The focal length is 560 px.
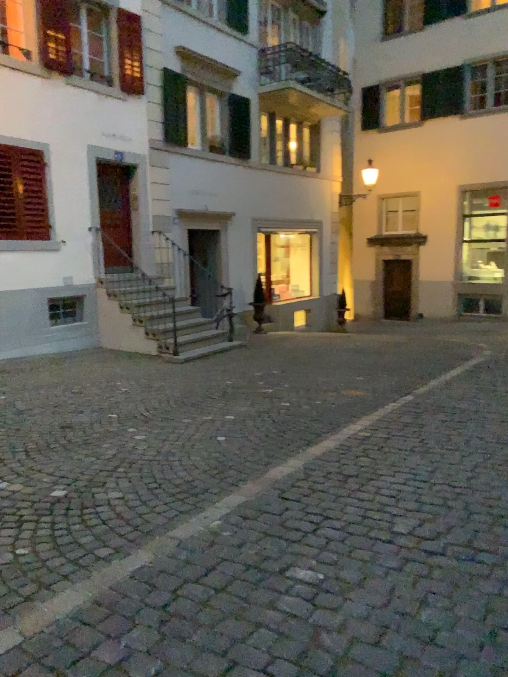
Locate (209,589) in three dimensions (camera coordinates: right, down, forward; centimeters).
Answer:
(-20, 116, 250)

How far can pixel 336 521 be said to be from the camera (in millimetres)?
3207

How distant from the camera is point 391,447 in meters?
4.57

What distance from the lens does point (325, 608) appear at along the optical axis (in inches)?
92.5

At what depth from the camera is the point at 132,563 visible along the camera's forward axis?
8.97 ft

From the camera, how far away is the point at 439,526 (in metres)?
3.11

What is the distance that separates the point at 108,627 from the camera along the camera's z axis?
2.24 m

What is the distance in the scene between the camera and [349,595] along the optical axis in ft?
8.01

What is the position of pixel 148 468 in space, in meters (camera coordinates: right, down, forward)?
(-0.77, 1.01, 4.11)

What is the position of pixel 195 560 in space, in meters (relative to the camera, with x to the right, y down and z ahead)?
(-0.28, 1.14, 2.76)

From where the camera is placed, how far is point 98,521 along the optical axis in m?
3.20

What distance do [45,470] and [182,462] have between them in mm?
985

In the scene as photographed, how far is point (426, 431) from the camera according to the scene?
498 centimetres

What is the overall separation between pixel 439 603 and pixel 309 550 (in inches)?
27.6

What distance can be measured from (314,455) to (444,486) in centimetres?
108
